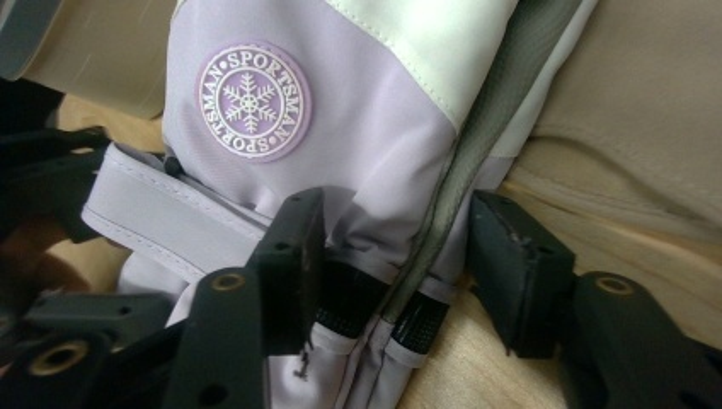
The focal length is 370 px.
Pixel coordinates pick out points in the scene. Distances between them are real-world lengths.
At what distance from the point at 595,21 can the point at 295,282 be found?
4.44 inches

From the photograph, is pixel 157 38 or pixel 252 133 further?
pixel 157 38

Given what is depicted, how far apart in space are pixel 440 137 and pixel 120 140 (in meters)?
0.286

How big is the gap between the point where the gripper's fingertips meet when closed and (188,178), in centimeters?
6.6

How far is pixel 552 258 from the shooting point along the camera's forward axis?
6.7cm

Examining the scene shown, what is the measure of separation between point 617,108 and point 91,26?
25.1 centimetres

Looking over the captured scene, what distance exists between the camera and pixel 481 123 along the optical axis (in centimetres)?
9.4

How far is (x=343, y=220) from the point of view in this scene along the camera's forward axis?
0.100m

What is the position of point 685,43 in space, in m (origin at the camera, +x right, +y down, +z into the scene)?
(0.083, -0.041, 0.094)

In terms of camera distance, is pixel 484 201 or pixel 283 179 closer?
pixel 484 201

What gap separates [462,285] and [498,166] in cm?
3.2

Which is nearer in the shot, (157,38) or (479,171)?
(479,171)

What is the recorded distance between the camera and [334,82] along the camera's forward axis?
0.097 m

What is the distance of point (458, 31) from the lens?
85 millimetres

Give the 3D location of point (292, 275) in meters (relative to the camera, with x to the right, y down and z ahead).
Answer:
(-0.013, 0.014, 0.072)

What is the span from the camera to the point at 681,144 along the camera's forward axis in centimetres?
8.9

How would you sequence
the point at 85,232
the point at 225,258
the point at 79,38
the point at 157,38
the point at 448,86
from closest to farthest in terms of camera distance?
the point at 448,86 → the point at 225,258 → the point at 85,232 → the point at 79,38 → the point at 157,38

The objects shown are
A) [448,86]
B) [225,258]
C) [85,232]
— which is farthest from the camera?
[85,232]

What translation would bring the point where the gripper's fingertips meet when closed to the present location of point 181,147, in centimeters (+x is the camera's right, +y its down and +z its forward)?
(-6.5, -2.4, 0.3)

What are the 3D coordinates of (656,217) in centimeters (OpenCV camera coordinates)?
(7.1, 0.3, 8.9)

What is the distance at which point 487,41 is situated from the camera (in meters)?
0.085

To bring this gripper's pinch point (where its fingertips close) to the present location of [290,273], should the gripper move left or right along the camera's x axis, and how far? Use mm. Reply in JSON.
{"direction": "left", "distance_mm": 22}

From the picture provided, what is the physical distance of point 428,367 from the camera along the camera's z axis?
9.6 cm

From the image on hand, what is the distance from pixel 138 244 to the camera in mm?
113

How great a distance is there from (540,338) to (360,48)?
0.254ft

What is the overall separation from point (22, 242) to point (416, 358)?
18.8 centimetres

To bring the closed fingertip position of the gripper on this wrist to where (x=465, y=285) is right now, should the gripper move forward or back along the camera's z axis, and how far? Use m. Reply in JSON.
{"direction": "back", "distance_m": 0.018}
